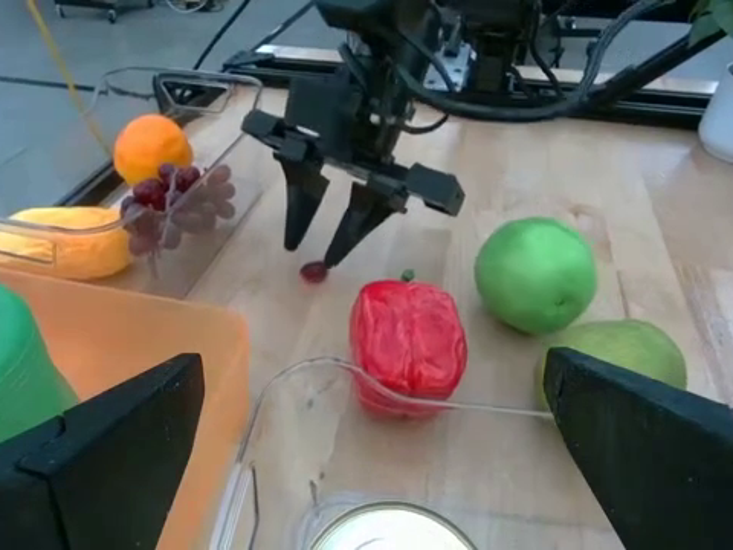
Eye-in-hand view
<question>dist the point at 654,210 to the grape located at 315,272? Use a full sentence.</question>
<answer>Between the point at 654,210 and the grape located at 315,272, the distance is 33.8 cm.</answer>
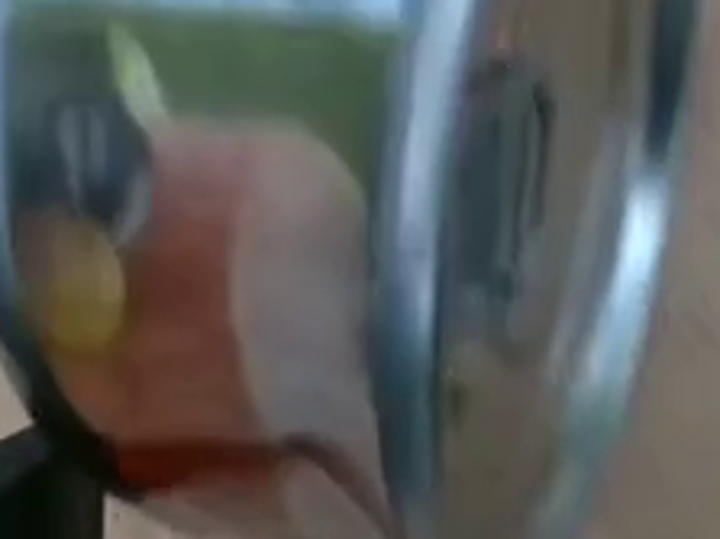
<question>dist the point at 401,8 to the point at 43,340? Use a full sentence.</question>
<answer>Between the point at 401,8 and the point at 43,340, the distance is 3.7 cm.</answer>
